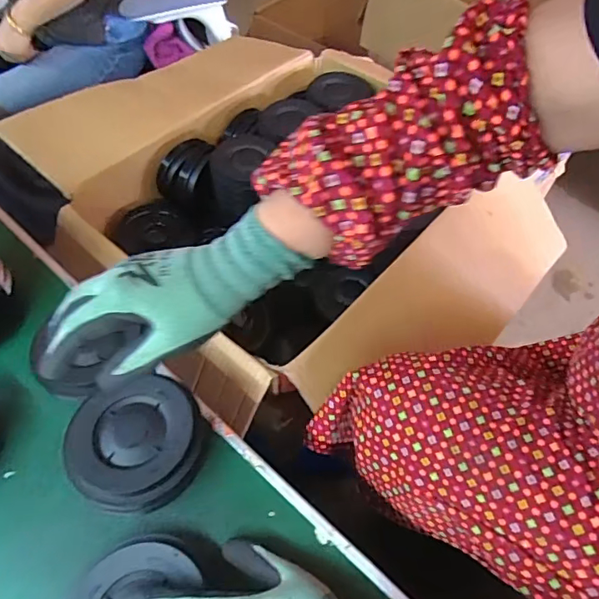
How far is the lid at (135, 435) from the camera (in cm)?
45.6
